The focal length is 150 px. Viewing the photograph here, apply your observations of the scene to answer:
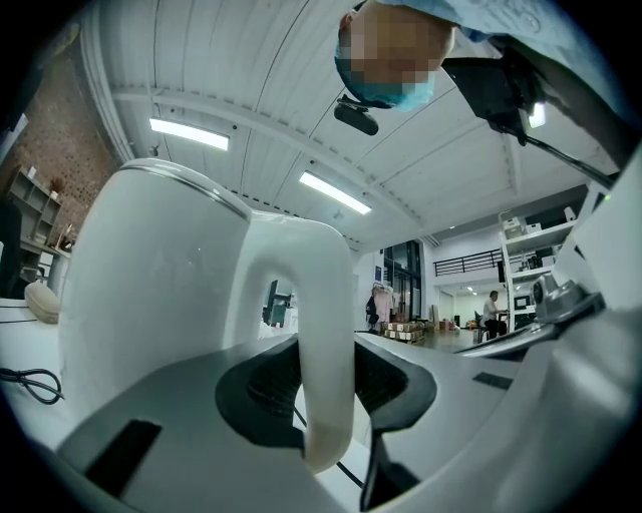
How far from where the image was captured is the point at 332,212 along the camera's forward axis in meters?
3.109

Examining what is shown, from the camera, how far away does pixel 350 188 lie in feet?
7.754

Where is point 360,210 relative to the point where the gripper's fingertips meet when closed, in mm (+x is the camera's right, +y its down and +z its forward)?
(586, -802, 2184)

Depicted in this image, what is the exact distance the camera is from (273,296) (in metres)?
3.156

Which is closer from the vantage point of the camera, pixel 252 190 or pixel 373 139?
pixel 373 139

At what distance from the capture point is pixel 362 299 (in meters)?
4.021

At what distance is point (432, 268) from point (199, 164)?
8508mm

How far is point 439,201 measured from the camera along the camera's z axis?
7.117 feet

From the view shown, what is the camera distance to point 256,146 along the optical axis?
1732 millimetres

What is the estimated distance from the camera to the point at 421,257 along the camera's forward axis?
602.0cm

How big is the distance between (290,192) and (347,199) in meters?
1.189

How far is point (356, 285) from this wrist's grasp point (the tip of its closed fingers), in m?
3.490

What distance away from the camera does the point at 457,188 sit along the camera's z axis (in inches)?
70.41

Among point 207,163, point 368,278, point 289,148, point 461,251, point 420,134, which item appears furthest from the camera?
point 461,251

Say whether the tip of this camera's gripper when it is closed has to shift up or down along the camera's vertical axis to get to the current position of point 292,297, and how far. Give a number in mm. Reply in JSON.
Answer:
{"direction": "down", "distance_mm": 676}

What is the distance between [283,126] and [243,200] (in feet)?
6.325

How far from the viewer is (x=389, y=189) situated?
2.214 metres

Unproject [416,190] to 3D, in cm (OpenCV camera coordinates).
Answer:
(150.3, -108.3, 208.5)

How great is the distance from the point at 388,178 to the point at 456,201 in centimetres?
136.6

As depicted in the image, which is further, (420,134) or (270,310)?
(270,310)

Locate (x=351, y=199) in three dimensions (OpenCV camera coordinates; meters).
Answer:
(0.411, -0.842, 2.078)

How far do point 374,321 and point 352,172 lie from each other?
3.515 meters

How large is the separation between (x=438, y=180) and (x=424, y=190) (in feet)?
0.942

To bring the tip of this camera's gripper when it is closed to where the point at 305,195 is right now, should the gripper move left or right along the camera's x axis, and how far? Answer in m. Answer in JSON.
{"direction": "left", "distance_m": 0.337}

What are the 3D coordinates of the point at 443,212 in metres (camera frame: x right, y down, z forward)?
(2.288, -0.861, 2.360)

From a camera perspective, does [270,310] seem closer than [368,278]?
Yes

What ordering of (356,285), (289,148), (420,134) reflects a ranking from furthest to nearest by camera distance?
(356,285), (289,148), (420,134)
